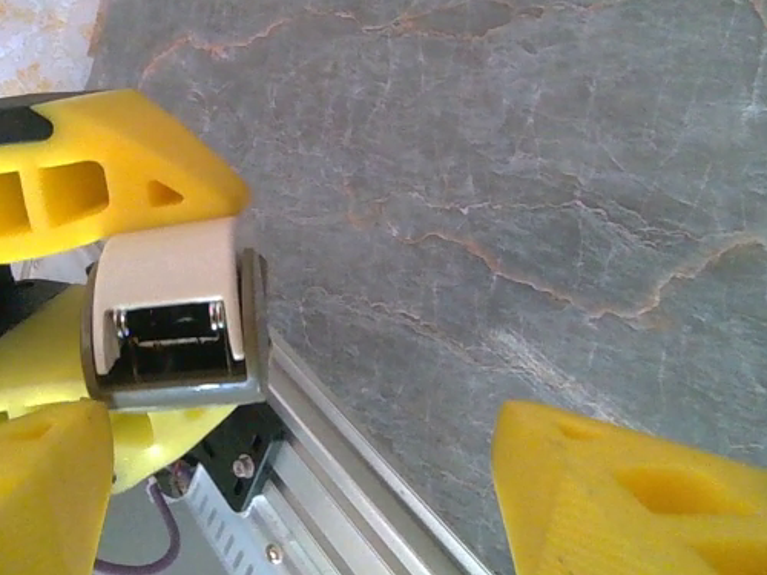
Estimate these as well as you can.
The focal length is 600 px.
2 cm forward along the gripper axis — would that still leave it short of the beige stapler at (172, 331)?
No
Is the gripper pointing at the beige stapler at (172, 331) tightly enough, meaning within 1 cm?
No
